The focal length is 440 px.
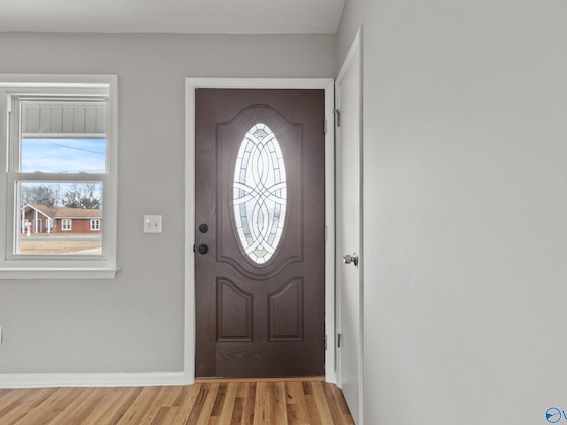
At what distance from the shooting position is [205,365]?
3.00 metres

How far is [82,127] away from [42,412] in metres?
1.87

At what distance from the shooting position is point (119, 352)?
2.96 meters

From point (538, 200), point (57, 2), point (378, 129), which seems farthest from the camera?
point (57, 2)

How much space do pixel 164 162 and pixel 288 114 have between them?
0.92 meters

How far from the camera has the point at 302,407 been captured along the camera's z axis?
2557 mm

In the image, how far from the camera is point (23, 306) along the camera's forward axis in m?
2.94

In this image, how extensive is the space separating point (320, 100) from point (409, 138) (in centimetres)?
175

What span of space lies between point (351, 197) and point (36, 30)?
2.42 m

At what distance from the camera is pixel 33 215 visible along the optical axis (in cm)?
308

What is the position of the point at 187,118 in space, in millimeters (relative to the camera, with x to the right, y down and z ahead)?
(-659, -645, 2974)

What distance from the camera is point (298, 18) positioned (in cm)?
280

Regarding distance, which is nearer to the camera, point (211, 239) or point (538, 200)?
point (538, 200)

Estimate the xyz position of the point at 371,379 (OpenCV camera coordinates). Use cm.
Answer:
(39, 73, 191)

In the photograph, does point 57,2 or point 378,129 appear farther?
point 57,2

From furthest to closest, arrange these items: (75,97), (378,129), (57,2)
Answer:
(75,97) → (57,2) → (378,129)

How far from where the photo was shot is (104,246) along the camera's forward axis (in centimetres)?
305

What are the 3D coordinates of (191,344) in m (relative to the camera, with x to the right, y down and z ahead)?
(-0.62, 0.89, 2.95)

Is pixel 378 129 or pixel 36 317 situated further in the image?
pixel 36 317

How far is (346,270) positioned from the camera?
2617 millimetres

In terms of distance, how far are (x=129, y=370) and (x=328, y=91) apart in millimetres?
2343

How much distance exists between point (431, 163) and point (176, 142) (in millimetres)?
2156

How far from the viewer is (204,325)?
9.83 feet
